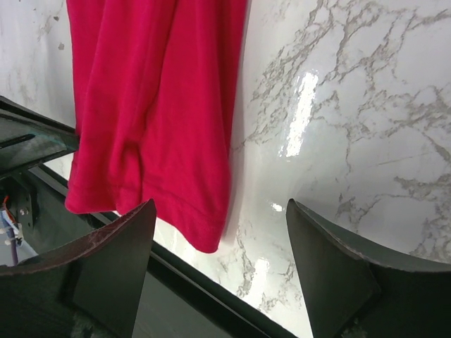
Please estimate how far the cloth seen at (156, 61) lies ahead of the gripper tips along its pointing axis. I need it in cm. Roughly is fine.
about 9 cm
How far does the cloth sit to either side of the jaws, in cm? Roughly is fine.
4 cm to the left
